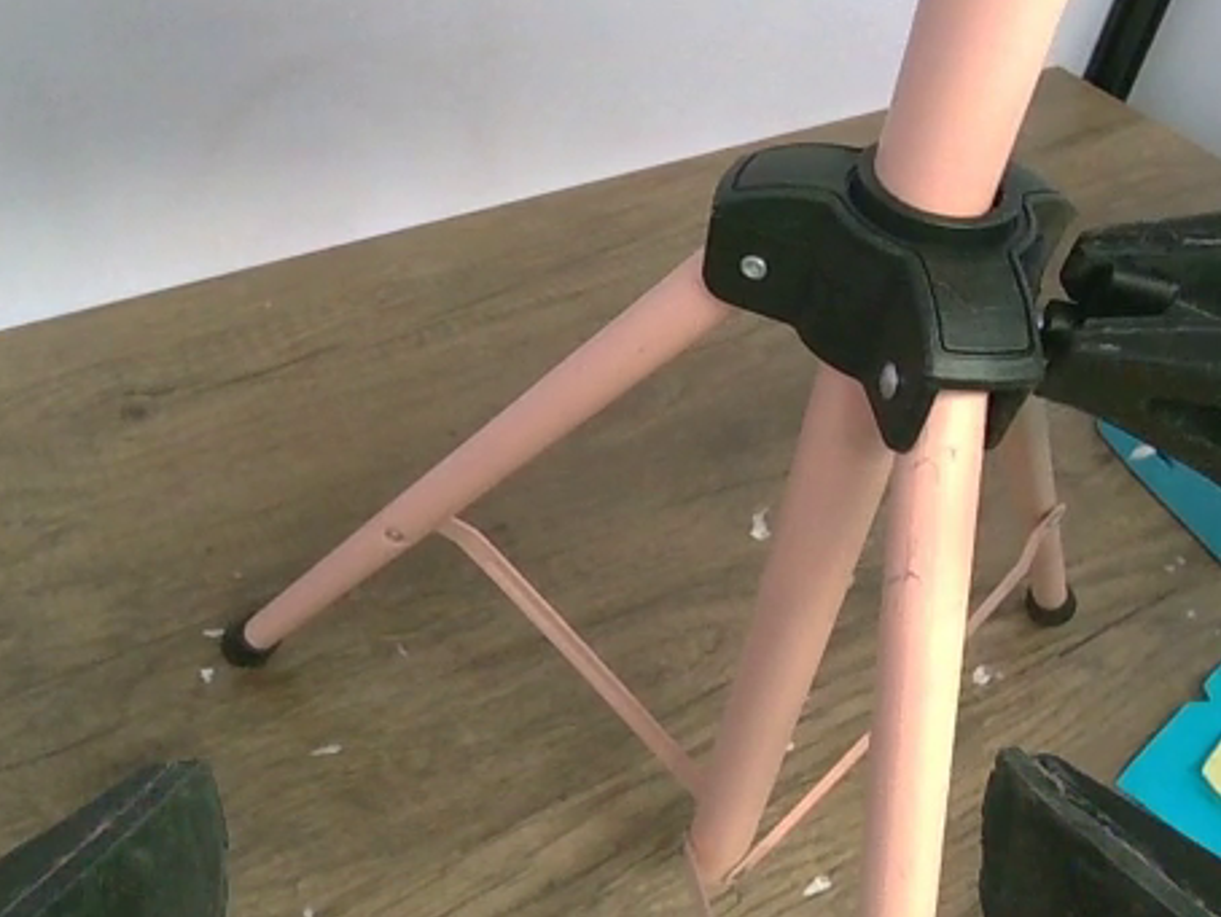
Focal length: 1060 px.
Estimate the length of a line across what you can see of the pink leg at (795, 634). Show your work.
Real size ≈ 1.7 cm
Edge pixels: (751, 622), (823, 642)
Apparent size = √((823 - 751)² + (642 - 622)²) = 75 px
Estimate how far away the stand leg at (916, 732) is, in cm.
15.9
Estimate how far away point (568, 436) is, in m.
0.51
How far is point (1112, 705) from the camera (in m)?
0.42
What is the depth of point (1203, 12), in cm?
78.5
